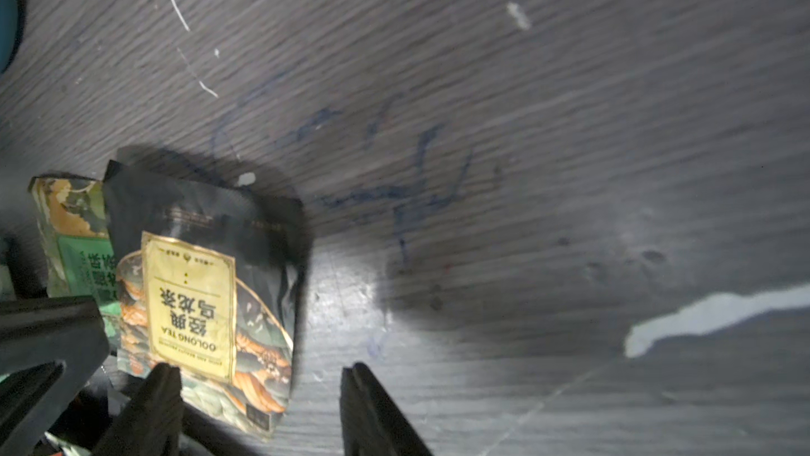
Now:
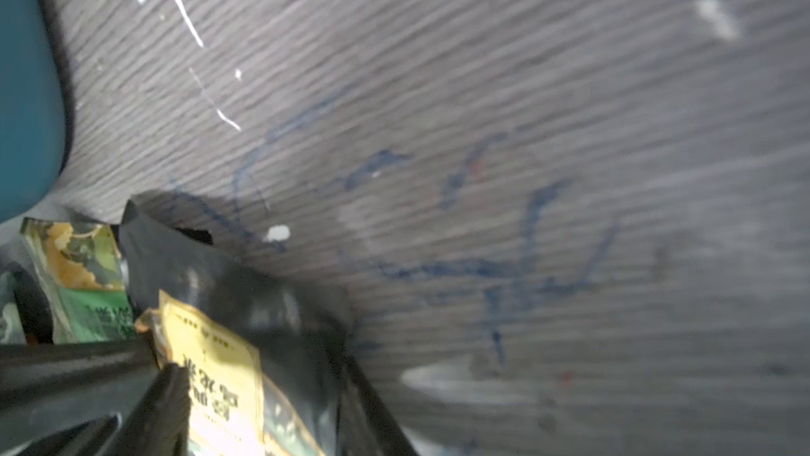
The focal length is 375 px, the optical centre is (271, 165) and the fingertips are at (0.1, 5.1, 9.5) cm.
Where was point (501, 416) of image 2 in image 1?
[407, 304]
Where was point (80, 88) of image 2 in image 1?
[80, 65]
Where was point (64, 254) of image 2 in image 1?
[64, 207]
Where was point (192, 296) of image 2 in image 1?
[175, 229]
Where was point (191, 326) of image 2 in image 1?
[173, 255]
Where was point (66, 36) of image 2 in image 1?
[70, 21]
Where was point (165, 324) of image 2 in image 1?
[146, 261]
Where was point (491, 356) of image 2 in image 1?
[399, 258]
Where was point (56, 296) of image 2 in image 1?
[55, 246]
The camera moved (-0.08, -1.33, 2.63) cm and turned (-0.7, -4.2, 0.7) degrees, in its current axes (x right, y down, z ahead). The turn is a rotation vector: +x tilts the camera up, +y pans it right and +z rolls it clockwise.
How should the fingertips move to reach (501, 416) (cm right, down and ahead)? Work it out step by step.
Same point in image 1: (407, 304)
Lens distortion: small
Corrected for the turn = (407, 304) rotated by (0.7, 4.2, -0.7) degrees = (440, 301)
Parallax in y = 301 − 416 = -115 px
Pixels from centre = 301 − 165 = 136 px
Depth = (focal length × move down − pixels from centre × move ahead) / parallax = (375 × (-1.33) − 136 × 2.63) / (-115) = (-498.75 − 357.68) / (-115) = -856.43 / (-115) = 7.4 cm
Right of the camera ≈ 4.6 cm
Down from the camera ≈ 4.7 cm
From the fingertips = (right, down, depth) − fingertips = (4.6, 4.7, 7.4) − (0.1, 5.1, 9.5) = (4.5, -0.4, -2.1) cm
Would the fingertips close on that exact spot? maybe
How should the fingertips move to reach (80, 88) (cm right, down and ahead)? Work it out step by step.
Same point in image 1: (80, 65)
Lens distortion: small
Corrected for the turn = (80, 65) rotated by (0.7, 4.2, -0.7) degrees = (112, 66)
Parallax in x = 112 − 80 = 32 px
Pixels from centre = 112 − 271 = -159 px
Depth = (focal length × move right − pixels from centre × move ahead) / parallax = (375 × (-0.08) − (-159) × 2.63) / 32 = (-30 − (-418.17)) / 32 = 388.17 / 32 = 12.1 cm
Right of the camera ≈ -6.2 cm
Down from the camera ≈ -2.3 cm
From the fingertips = (right, down, depth) − fingertips = (-6.2, -2.3, 12.1) − (0.1, 5.1, 9.5) = (-6.3, -7.4, 2.6) cm
Would the fingertips close on that exact spot? no
